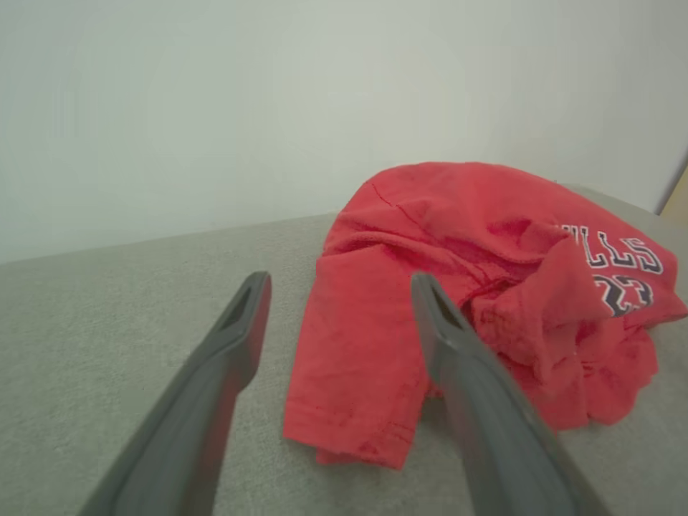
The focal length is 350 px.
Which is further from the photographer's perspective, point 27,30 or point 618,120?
point 618,120

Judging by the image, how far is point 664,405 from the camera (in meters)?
0.228

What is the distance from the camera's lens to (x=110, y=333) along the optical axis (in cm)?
23.0

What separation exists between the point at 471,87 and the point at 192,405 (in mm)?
741

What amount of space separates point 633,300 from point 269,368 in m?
0.203

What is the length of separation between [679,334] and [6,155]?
0.741 m

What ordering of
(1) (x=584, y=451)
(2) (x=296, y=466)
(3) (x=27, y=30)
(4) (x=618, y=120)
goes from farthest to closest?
(4) (x=618, y=120), (3) (x=27, y=30), (1) (x=584, y=451), (2) (x=296, y=466)

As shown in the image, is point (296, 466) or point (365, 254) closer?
point (296, 466)

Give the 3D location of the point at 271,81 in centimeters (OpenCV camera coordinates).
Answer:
(-10.7, -25.8, 50.9)

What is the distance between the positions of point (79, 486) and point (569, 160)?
1.054 m

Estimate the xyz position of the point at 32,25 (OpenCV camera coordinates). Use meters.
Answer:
(-0.354, -0.267, 0.367)

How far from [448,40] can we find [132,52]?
0.490m

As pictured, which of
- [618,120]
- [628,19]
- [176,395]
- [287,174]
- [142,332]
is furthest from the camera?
[618,120]

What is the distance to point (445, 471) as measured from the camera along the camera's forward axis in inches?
6.98

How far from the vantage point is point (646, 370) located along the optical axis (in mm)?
224

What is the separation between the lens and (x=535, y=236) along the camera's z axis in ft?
0.611

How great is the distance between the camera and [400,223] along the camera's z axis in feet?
0.741

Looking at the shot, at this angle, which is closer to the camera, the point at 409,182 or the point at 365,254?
the point at 365,254

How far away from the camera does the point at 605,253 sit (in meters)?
0.195

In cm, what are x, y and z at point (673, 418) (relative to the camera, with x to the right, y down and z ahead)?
(21.6, 10.5, 22.2)

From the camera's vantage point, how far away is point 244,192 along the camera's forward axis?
56.4 centimetres

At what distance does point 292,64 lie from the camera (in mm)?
512

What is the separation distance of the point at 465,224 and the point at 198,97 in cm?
43.9
